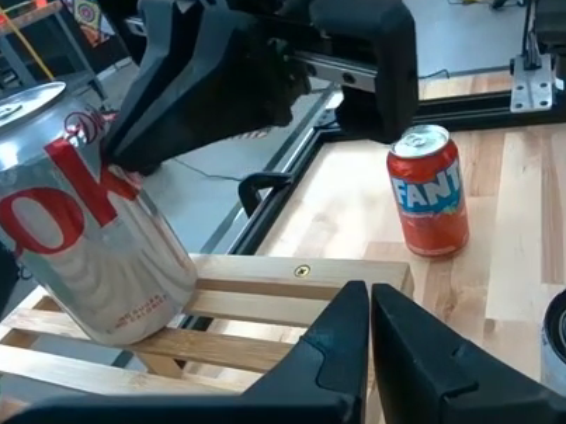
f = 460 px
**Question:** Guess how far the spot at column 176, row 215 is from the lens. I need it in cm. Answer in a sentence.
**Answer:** The distance from the camera to the spot at column 176, row 215 is 250.7 cm.

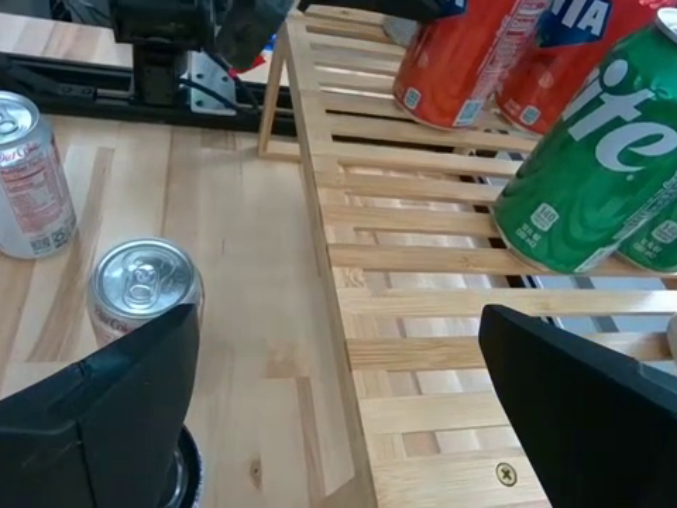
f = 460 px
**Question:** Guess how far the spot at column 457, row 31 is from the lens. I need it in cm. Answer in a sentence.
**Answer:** The distance from the camera to the spot at column 457, row 31 is 27.3 cm.

